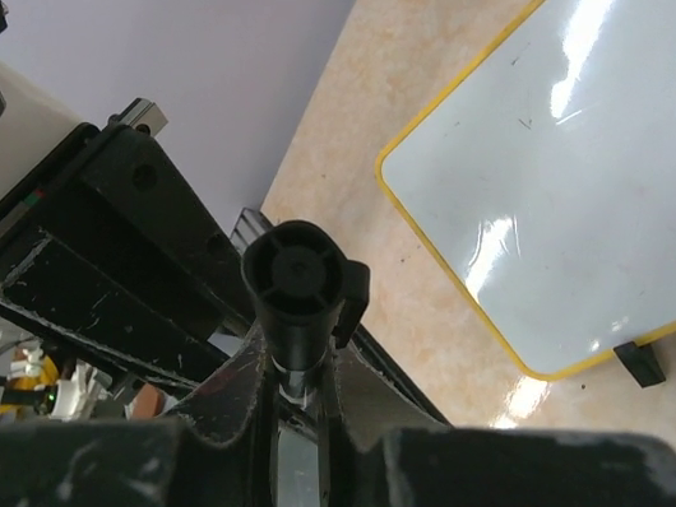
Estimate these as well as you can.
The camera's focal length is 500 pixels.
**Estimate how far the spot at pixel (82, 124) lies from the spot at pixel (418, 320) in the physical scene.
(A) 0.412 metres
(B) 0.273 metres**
(A) 0.412 metres

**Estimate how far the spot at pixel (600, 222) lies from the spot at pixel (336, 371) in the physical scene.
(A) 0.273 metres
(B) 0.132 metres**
(A) 0.273 metres

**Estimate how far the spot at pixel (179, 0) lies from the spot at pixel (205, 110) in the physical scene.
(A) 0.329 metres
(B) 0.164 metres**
(B) 0.164 metres

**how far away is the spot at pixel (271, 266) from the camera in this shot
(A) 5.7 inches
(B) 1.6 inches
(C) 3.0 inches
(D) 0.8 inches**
(C) 3.0 inches

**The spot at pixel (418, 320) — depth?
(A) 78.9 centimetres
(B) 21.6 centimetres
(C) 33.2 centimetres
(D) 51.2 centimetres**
(D) 51.2 centimetres

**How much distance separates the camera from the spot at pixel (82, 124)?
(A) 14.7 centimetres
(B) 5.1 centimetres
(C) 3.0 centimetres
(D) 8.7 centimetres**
(A) 14.7 centimetres

